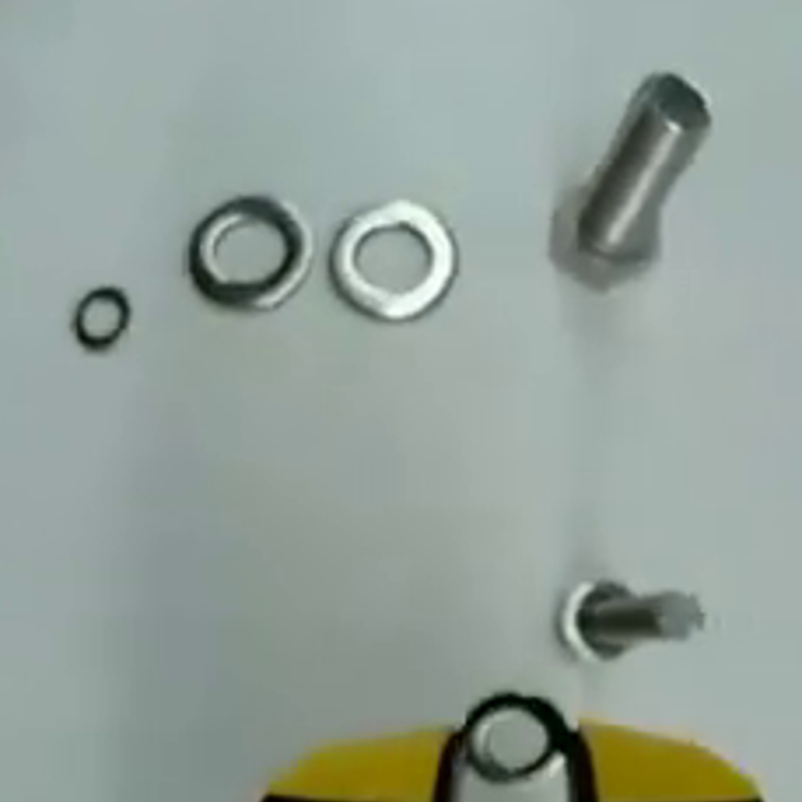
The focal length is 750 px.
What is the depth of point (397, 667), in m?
0.170
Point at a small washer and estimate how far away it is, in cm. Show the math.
Pixel: (401, 215)
Edge pixels: (338, 290), (448, 235)
Span in pixels = sqrt((448 - 338)^2 + (290 - 235)^2) = 123 px
Actual span: about 3.4 cm
Depth = focal length * actual span / span in pixels = 750 * 3.4 / 123 = 20.7 cm
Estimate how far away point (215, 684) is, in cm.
16.3
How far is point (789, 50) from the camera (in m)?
0.253
